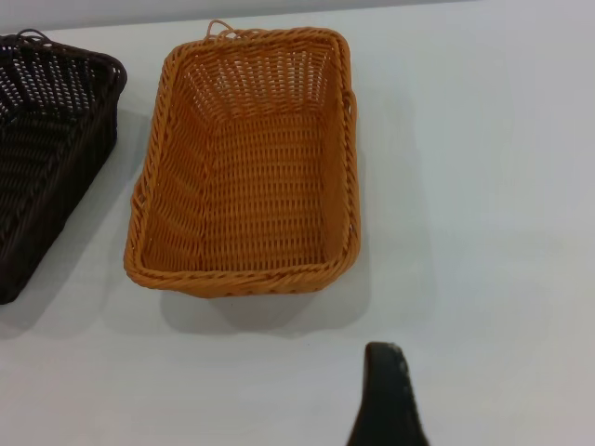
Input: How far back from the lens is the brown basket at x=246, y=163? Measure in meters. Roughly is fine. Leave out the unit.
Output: 0.60
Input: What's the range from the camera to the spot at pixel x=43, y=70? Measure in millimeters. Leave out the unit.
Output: 633
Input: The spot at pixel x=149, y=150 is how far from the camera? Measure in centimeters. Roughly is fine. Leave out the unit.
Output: 52
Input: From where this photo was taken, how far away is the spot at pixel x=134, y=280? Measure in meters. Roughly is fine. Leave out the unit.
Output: 0.46
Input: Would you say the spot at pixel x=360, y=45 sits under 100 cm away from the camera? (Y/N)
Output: Y
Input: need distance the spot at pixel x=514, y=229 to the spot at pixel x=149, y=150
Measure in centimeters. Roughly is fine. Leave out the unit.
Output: 34
